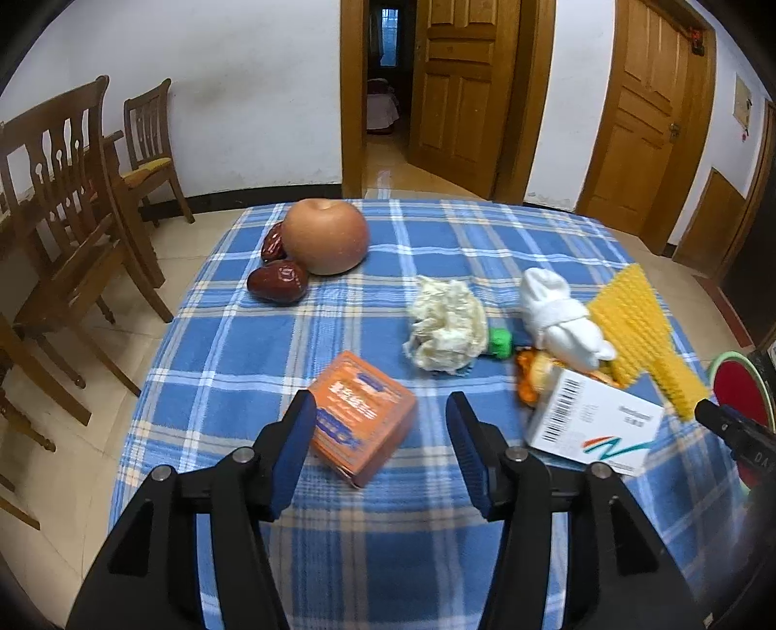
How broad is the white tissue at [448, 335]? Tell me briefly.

Maybe 4.6 centimeters.

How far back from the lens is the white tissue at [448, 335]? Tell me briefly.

15.8 centimeters or so.

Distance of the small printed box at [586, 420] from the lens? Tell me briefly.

Estimated at 13.5 centimeters.

